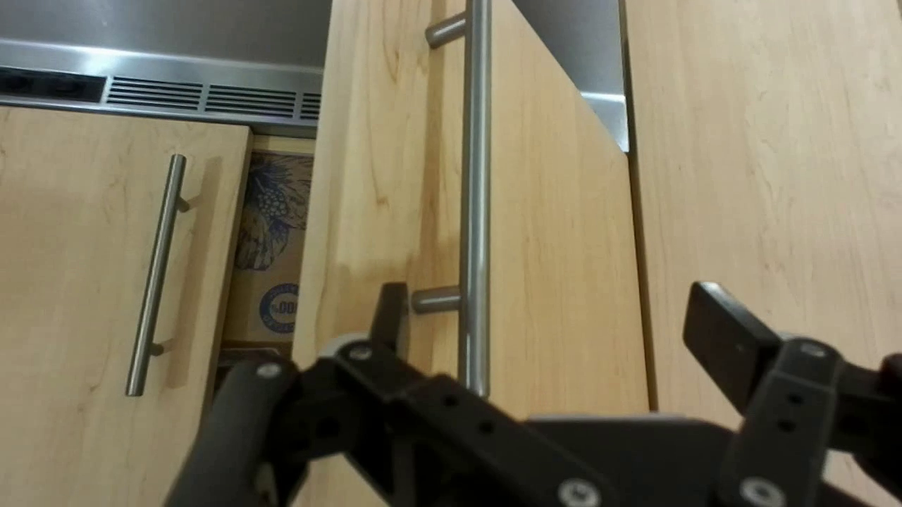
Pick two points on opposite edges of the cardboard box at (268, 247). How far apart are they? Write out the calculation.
True size ~ 20.0 cm
Endpoints: (256, 342), (284, 139)
Size in pixels = sqrt((284 - 256)**2 + (342 - 139)**2) = 205 px
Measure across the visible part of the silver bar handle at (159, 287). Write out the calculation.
True size ~ 19.7 cm
Endpoints: (139, 396), (184, 157)
Size in pixels = sqrt((184 - 139)**2 + (396 - 157)**2) = 243 px
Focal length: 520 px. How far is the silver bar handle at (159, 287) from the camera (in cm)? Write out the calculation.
Distance = focal length * true size / size in pixels = 520 * 19.7 / 243 = 42.2 cm
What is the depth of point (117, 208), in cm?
44.8
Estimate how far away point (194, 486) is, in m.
0.079
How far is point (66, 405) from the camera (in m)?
0.395
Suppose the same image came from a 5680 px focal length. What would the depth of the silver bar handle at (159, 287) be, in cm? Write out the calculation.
Distance = focal length * true size / size in pixels = 5680 * 19.7 / 243 = 460.5 cm
